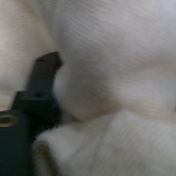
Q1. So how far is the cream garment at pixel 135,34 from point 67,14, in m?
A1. about 0.019 meters

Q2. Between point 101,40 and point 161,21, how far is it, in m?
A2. about 0.016 meters

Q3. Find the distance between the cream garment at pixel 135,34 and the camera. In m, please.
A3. about 0.073 meters

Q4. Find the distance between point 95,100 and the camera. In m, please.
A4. about 0.079 meters

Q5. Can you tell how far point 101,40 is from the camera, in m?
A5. about 0.073 meters

